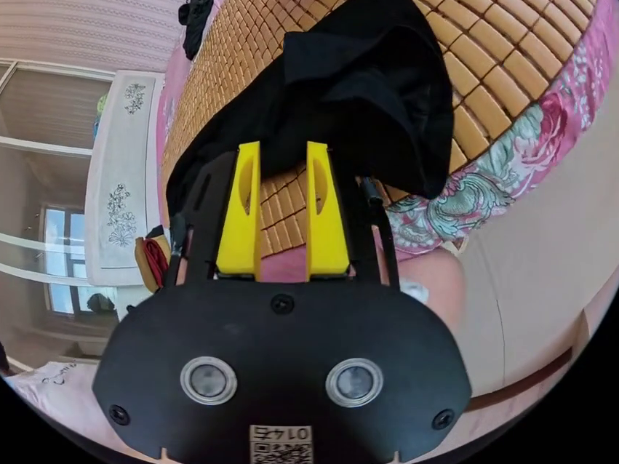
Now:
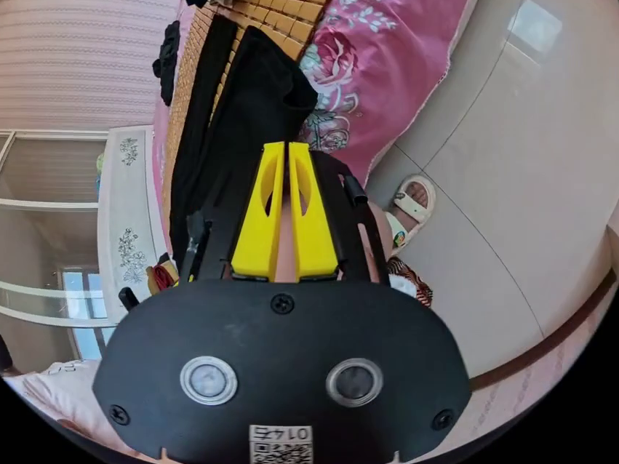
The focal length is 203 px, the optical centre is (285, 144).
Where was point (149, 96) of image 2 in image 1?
[167, 42]
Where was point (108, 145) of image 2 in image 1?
[113, 88]
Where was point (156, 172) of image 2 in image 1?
[160, 128]
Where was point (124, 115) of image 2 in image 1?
[136, 58]
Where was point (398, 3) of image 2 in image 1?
out of view
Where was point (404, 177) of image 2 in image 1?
hidden
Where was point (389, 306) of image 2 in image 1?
on the gripper
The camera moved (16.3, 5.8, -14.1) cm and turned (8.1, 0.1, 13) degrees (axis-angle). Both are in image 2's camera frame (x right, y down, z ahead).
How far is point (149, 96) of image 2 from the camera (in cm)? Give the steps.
In image 1: (167, 42)
Lens distortion: too large to triangulate
Estimated depth ≈ 210.9 cm
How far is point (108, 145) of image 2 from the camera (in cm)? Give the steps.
In image 1: (113, 88)
Lens distortion: too large to triangulate
Estimated depth ≈ 183.9 cm
